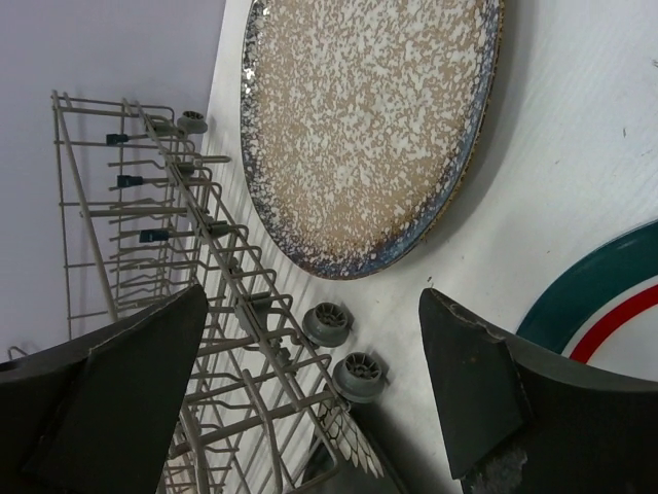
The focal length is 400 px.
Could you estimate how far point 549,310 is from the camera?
0.16 m

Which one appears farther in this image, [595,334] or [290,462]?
[290,462]

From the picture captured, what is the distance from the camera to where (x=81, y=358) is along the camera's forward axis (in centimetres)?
8.0

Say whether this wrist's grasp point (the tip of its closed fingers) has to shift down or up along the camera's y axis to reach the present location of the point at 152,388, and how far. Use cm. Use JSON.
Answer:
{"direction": "down", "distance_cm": 1.9}

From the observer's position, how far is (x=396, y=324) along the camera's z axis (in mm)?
268

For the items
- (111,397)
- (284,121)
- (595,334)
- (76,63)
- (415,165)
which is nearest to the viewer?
(111,397)

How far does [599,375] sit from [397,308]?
0.627 ft

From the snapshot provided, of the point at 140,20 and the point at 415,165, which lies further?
the point at 140,20

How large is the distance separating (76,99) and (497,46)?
0.45 meters

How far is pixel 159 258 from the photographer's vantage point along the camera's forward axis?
0.64m

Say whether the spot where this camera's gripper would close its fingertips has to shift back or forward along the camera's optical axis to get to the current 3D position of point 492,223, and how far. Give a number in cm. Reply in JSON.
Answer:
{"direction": "forward", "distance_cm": 5.4}

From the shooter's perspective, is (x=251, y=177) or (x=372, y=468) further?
(x=251, y=177)

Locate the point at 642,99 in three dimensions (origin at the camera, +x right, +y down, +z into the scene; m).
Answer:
(0.117, -0.057, 0.149)

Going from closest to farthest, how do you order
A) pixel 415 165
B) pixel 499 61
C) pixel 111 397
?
pixel 111 397 < pixel 499 61 < pixel 415 165

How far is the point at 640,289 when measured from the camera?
0.14 metres

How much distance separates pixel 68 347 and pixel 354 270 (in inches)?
7.67

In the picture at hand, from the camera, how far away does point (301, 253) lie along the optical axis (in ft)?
1.07

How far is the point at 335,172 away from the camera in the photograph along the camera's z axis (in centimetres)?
29.3

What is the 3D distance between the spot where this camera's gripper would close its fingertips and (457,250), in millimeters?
108

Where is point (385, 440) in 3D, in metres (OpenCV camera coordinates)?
(0.040, 0.134, 0.287)

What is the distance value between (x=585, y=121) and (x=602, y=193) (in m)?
0.03

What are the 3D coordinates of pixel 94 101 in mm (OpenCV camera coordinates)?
(-265, -171, 449)

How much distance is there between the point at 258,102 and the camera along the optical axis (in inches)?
14.79

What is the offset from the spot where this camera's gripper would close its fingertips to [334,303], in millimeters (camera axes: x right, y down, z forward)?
(11, 23, 174)

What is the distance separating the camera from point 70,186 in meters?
0.51

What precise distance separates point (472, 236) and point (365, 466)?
0.617 ft

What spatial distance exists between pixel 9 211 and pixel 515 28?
573 mm
